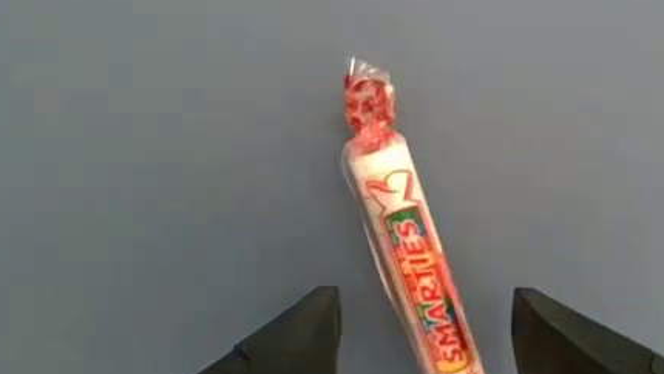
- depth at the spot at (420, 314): 10 centimeters
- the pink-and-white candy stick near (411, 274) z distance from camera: 10 centimeters
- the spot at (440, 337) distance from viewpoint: 10 centimeters
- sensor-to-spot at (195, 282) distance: 11 centimeters
